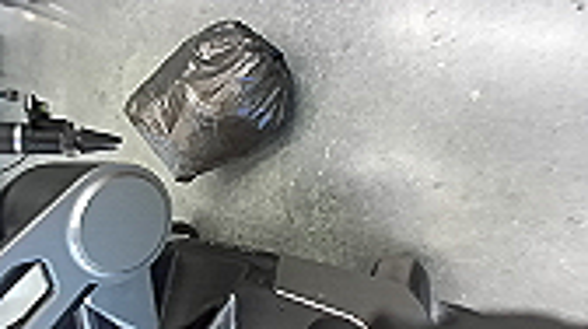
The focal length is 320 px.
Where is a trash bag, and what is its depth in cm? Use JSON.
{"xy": [208, 110], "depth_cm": 58.8}
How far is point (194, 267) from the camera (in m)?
0.564
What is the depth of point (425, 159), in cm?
57.1
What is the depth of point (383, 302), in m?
0.389
